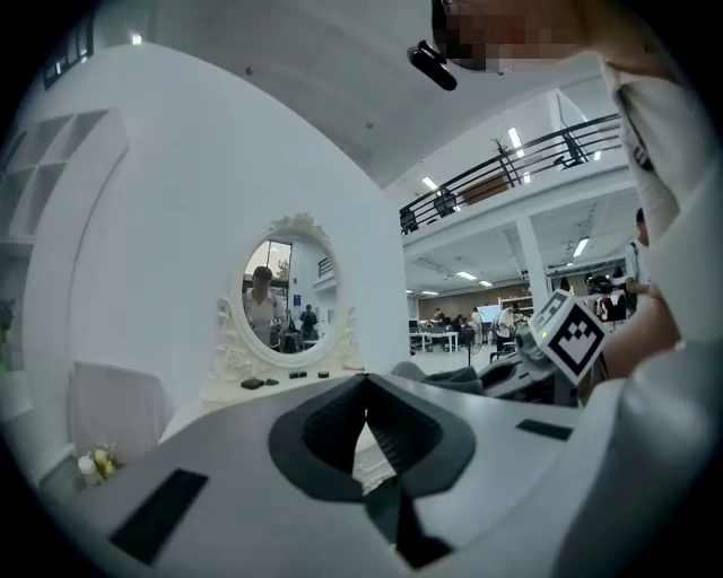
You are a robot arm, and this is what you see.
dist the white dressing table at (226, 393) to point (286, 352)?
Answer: 28.2 centimeters
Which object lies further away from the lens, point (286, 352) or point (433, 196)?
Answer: point (433, 196)
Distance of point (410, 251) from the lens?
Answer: 309.5 centimeters
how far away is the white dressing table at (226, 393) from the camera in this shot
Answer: 42.3 centimeters
